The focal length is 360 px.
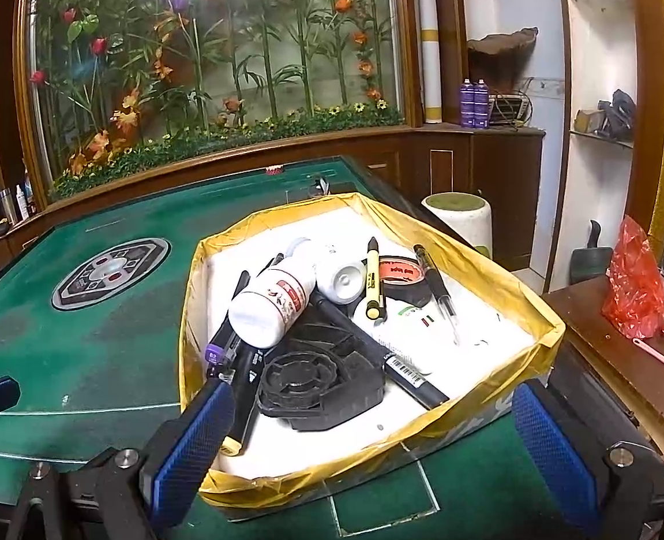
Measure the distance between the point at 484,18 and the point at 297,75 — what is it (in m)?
1.03

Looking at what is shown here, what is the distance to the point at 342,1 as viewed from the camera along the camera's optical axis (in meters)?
1.21

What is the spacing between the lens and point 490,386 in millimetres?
136

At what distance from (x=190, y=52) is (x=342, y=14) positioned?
2.174ft

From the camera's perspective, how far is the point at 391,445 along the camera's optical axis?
0.404ft

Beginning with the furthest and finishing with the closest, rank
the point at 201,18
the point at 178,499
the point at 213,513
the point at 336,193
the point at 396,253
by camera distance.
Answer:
the point at 201,18 > the point at 336,193 > the point at 396,253 > the point at 213,513 > the point at 178,499

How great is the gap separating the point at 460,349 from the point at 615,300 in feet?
2.71

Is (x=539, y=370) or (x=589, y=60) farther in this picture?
(x=589, y=60)

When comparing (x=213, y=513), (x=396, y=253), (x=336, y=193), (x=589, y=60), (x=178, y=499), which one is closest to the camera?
(x=178, y=499)

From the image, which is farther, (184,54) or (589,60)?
(184,54)

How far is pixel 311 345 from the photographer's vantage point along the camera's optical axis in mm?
198

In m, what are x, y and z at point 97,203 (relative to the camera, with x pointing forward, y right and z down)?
(1.302, -1.047, -0.295)

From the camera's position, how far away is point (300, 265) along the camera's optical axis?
23.5 cm

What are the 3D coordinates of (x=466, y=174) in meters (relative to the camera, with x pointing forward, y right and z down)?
(1.403, 0.569, -0.416)

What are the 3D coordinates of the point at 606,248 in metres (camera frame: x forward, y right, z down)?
(1.040, 1.023, -0.092)

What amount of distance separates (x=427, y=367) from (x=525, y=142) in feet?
5.07

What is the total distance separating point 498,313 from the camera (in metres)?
0.20

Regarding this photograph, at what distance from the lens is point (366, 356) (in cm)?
18.9

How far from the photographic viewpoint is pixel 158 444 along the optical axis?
7.4 cm

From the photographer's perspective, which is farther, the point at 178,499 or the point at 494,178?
the point at 494,178

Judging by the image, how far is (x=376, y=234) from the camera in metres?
0.35

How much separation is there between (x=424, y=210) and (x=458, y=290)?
254mm

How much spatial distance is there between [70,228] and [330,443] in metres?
0.85
